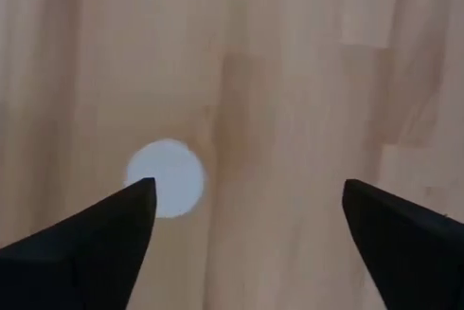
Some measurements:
The forward distance from the fingertips along the tool axis to the white cap located at (166, 177) is 58 mm.
The lateral offset of the white cap located at (166, 177) from the gripper fingertips is 45 mm to the left.
